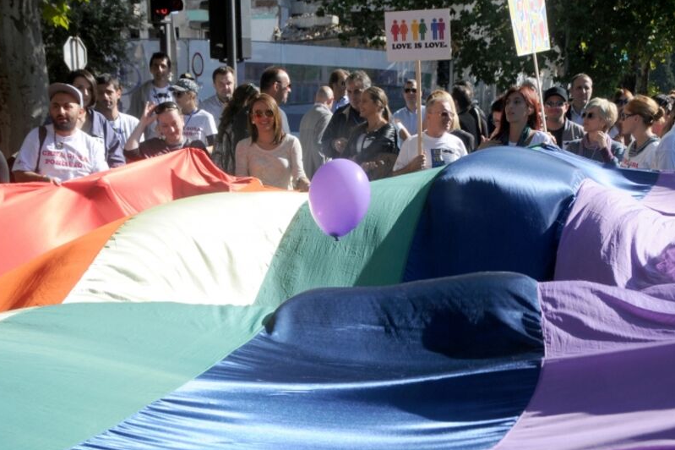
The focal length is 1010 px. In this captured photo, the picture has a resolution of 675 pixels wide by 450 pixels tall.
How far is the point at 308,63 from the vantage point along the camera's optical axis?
28.0 m

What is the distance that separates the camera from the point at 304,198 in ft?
19.4

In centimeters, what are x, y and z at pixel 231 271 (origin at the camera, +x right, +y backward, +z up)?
(-54, -509, -23)

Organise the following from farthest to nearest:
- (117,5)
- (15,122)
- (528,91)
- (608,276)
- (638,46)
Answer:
(117,5) → (638,46) → (15,122) → (528,91) → (608,276)

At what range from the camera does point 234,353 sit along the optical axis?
3.56m

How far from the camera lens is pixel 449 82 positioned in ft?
72.9

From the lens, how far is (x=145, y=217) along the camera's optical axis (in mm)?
5241

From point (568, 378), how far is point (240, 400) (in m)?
1.05

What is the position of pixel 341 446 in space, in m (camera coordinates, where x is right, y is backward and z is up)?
(0.01, -2.93, -0.64)

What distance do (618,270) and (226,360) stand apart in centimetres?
190

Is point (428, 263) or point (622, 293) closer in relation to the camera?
point (622, 293)

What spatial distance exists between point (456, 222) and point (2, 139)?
664cm

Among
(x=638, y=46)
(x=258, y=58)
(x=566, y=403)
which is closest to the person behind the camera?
(x=566, y=403)

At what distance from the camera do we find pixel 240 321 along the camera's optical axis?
3895mm

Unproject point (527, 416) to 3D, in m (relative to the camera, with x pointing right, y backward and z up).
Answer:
(0.58, -3.08, -0.58)

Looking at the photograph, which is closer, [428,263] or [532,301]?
[532,301]

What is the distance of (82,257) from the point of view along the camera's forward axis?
4778 millimetres

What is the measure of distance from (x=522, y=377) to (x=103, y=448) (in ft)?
4.35

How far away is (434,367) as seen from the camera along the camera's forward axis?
3.36 meters

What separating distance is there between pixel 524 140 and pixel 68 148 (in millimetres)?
3166

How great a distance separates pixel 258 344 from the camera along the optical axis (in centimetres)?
359

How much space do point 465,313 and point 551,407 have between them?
0.51m

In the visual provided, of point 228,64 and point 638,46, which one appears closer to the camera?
point 228,64
